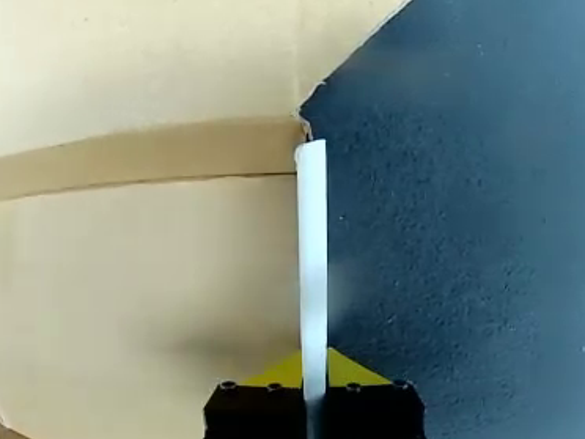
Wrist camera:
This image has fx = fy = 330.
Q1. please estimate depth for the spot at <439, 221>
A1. ~10.4 cm.

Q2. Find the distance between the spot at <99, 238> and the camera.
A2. ~10.6 cm.

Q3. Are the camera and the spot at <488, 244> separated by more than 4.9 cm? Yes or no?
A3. Yes.

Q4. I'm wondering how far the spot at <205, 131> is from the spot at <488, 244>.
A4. ~10.7 cm.

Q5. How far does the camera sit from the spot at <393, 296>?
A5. ~10.4 cm.

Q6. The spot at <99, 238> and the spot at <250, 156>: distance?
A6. ~6.3 cm.

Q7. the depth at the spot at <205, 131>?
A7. ~10.9 cm.

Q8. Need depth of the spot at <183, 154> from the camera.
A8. ~10.9 cm.

